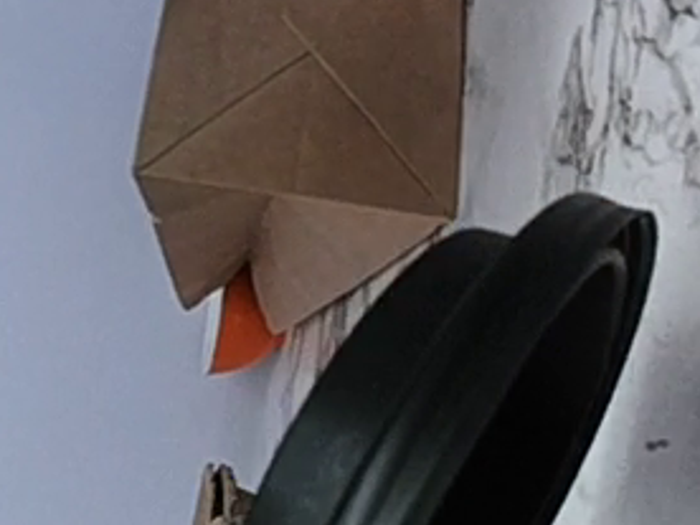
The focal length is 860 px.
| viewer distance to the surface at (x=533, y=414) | 14.2 cm |
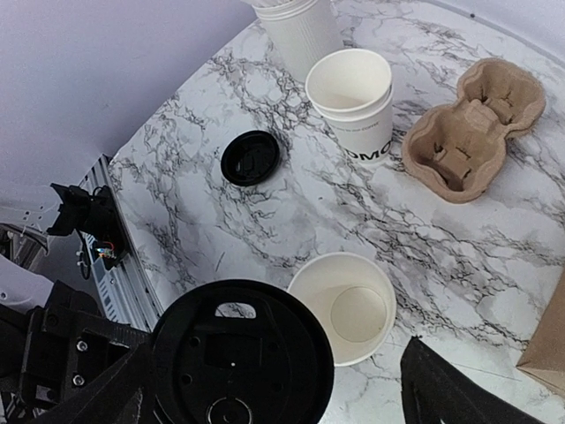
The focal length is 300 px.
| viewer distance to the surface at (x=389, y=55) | 42.3 cm |
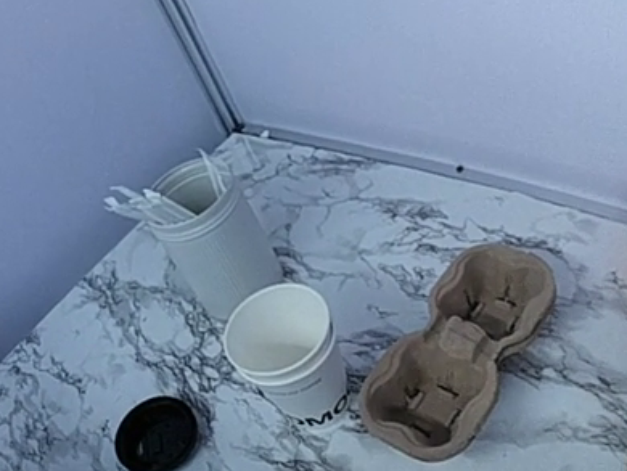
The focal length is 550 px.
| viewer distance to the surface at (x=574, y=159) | 58.3 cm |
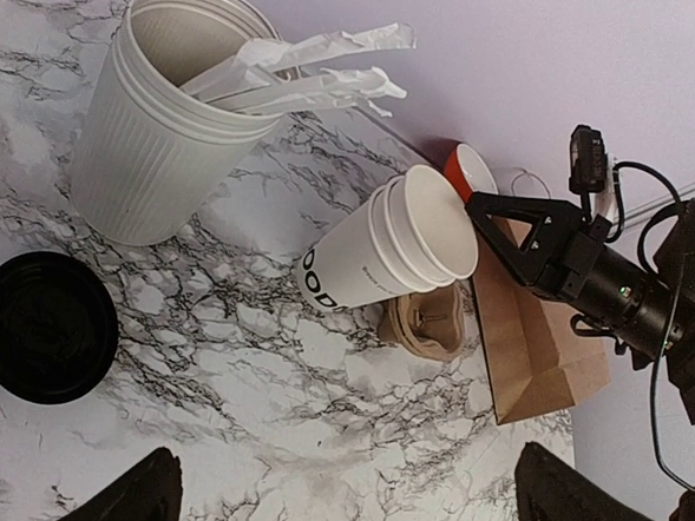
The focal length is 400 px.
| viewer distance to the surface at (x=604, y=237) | 23.6 cm |
